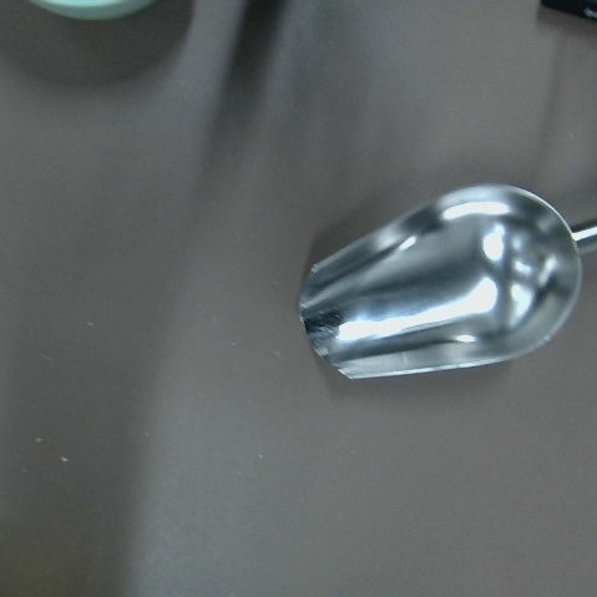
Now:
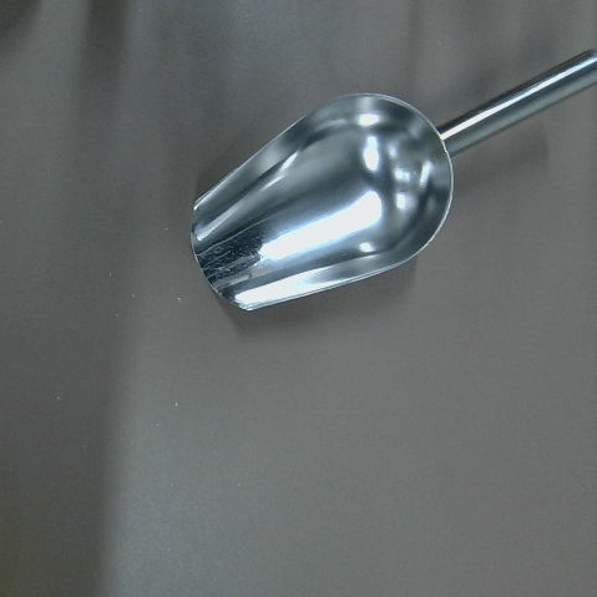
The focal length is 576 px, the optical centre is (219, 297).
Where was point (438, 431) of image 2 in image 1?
[512, 520]
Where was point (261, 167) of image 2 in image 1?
[383, 241]
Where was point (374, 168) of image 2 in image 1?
[494, 257]
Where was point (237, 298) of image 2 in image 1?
[337, 365]
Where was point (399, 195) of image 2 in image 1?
[516, 286]
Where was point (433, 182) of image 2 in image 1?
[556, 280]
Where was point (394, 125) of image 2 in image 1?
[523, 217]
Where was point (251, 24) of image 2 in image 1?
[387, 93]
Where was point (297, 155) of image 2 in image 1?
[417, 236]
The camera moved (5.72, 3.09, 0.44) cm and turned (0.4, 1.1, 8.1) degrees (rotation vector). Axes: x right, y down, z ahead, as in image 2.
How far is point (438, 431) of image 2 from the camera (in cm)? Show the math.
In image 1: (512, 520)
Lens distortion: small
With the camera's turn undone = (512, 520) rotated by (-0.4, -1.1, -8.1) degrees = (527, 480)
Disparity in x = 527 − 438 = 89 px
Pixels from centre = 527 − 219 = 308 px
Depth = (focal length × move right − pixels from centre × move ahead) / disparity = (576 × 5.72 − 308 × 0.44) / 89 = (3294.72 − 135.52) / 89 = 3159.2 / 89 = 35.5 cm
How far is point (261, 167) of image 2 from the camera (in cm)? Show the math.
In image 1: (383, 241)
Lens distortion: small
With the camera's turn undone = (383, 241) rotated by (-0.4, -1.1, -8.1) degrees = (362, 224)
Disparity in x = 362 − 261 = 101 px
Pixels from centre = 362 − 219 = 143 px
Depth = (focal length × move right − pixels from centre × move ahead) / disparity = (576 × 5.72 − 143 × 0.44) / 101 = (3294.72 − 62.92) / 101 = 3231.8 / 101 = 32.0 cm
